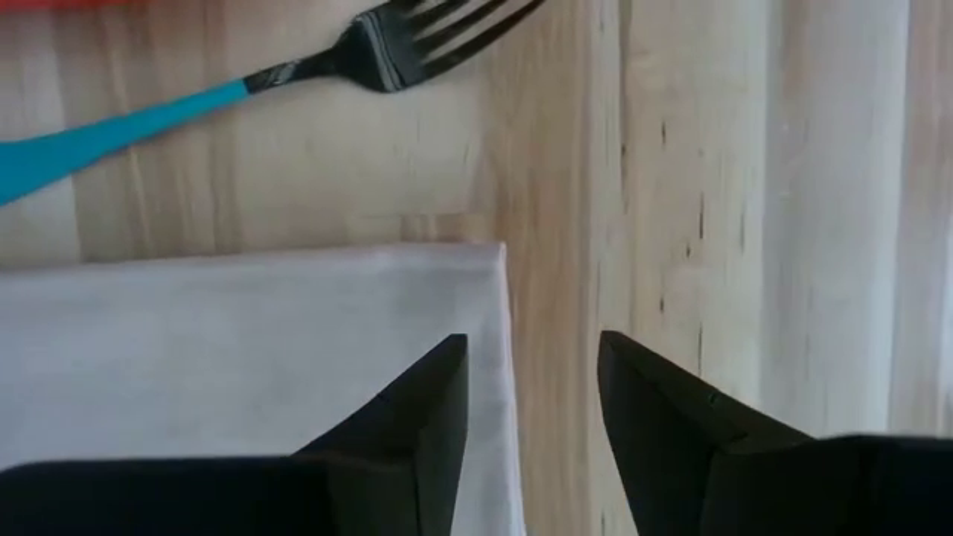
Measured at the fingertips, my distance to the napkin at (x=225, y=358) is 11 centimetres.
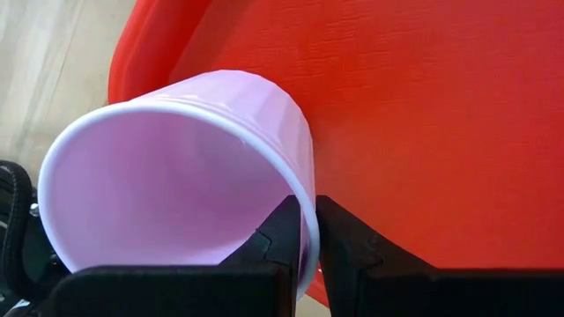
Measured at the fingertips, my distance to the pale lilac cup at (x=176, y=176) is 8 centimetres.
